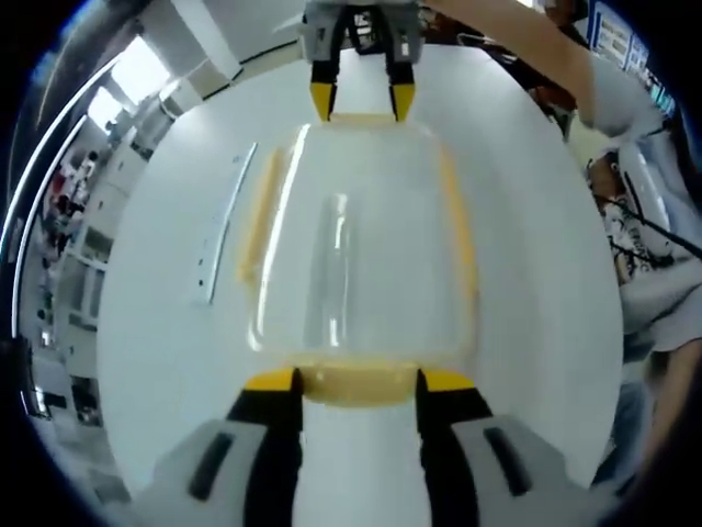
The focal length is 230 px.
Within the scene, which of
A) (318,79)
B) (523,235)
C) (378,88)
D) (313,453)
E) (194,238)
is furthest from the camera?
(378,88)

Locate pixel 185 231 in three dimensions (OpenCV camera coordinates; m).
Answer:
(-0.299, -0.057, 0.325)

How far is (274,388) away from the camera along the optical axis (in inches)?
3.32

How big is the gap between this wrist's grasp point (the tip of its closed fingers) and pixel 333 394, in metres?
0.03

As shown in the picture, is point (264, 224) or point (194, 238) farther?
point (194, 238)

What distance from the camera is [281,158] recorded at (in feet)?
1.06

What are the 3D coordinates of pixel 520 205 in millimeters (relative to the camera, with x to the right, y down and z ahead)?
(200, -70, 223)

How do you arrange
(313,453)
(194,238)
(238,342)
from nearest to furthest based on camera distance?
(313,453), (238,342), (194,238)

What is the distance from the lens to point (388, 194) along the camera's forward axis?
234 mm

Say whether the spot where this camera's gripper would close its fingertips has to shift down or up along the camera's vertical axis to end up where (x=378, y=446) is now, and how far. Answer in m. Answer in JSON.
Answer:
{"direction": "down", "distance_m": 0.127}

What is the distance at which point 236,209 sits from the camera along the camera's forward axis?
0.31 m

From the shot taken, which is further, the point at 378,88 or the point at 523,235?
the point at 378,88

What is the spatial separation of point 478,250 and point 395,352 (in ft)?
0.45

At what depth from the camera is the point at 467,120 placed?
11.18 inches

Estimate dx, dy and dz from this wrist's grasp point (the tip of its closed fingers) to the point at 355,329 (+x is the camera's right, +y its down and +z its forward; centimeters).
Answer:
(0.3, 0.6, 6.5)

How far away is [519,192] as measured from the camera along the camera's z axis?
0.23m

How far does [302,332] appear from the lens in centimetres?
20.2

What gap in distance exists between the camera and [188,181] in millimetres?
382

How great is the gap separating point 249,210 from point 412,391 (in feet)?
1.00

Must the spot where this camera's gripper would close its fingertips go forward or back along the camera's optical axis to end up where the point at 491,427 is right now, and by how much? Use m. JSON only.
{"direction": "back", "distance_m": 0.074}

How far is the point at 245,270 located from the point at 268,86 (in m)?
0.55

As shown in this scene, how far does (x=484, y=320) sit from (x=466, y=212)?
119 mm

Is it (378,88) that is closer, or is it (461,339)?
(461,339)

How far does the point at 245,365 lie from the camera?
0.23 meters

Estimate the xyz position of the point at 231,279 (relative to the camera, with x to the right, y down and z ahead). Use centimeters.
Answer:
(-15.9, 2.1, 26.8)

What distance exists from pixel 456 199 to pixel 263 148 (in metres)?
0.32

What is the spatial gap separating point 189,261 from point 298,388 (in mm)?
318
